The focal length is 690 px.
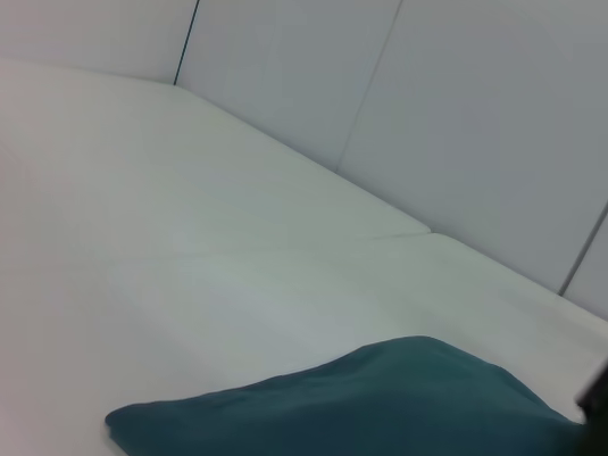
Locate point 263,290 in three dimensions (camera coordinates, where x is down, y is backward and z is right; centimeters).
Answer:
(5.4, -59.1, -3.5)

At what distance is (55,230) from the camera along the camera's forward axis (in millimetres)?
554

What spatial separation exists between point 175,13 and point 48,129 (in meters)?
0.501

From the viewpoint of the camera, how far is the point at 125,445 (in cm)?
35.0

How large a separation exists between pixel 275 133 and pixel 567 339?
1.998 ft

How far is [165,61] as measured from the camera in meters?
1.252

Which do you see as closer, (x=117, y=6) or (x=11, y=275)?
(x=11, y=275)

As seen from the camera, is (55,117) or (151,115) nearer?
(55,117)

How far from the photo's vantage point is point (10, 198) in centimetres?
58.0

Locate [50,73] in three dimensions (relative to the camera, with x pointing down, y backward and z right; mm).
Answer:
(-233, -1035, -381)

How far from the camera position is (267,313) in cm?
55.1

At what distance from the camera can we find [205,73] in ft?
4.141

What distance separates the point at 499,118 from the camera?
939 mm

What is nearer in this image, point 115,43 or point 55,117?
point 55,117

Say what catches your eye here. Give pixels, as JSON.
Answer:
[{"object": "shirt", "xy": [396, 419]}]

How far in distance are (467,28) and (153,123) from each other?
45.3cm

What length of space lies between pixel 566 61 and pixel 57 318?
0.704 metres

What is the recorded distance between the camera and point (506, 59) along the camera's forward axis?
0.927 m
